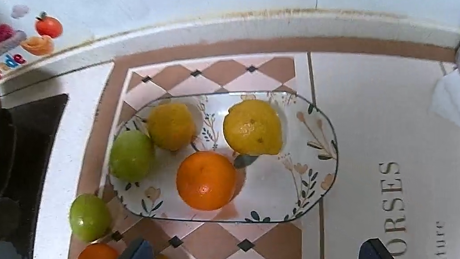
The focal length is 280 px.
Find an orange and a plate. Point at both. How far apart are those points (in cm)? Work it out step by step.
Orange: pixel (206, 174), depth ≈ 27.2 cm
Plate: pixel (278, 189), depth ≈ 31.1 cm
Gap in the image plane ≈ 7.7 cm
Depth gap = 31.1 - 27.2 = 3.9 cm
Straight-line distance = √(gap in the image plane² + depth gap²) = √(7.7² + 3.9²) = 8.6 cm
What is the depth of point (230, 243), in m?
0.304
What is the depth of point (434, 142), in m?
0.318
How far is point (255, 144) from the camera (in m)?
0.287
